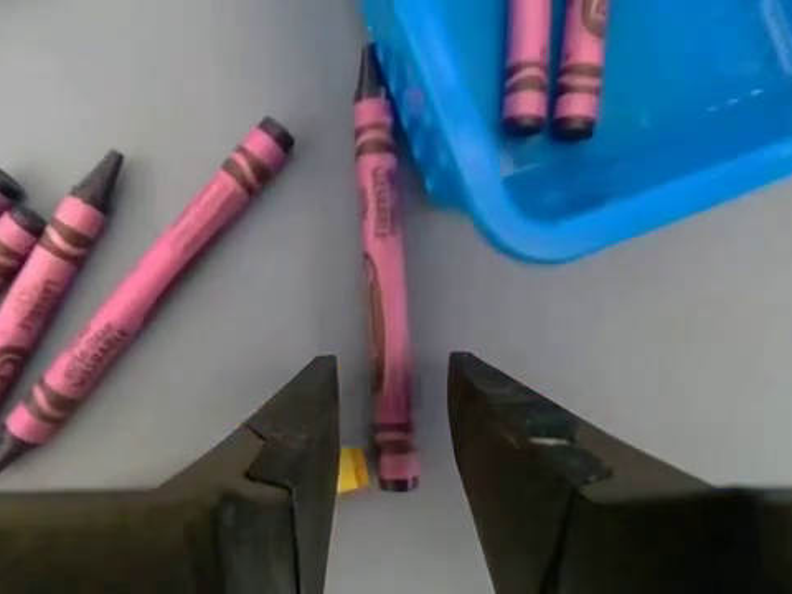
Operator: How do I get my jaws over to the pink crayon at (42,413)? Need all three directions. Give it in metres.
Robot: 0.07 m to the left, 0.00 m down, 0.00 m back
Operator: How do I get my jaws over to the blue tray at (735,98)? Need all three directions. Give it in metres.
Robot: 0.08 m to the right, 0.05 m up, 0.03 m forward
